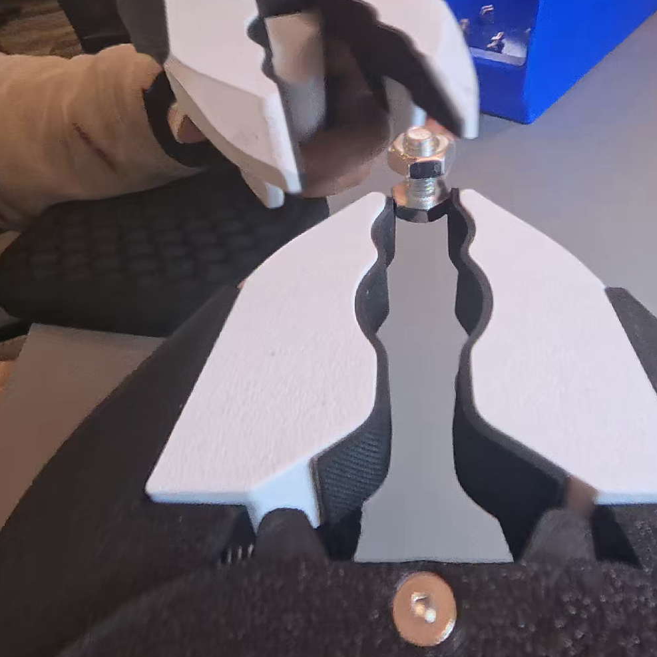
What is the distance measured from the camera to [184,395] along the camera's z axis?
83mm

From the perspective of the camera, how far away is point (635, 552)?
0.058 metres

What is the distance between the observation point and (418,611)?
2.27 inches

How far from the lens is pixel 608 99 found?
327 millimetres

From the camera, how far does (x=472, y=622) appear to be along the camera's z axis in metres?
0.053

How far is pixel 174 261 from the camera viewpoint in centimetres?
29.4

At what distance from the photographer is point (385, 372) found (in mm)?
81

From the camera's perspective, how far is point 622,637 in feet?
0.162

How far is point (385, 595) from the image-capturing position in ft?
0.183
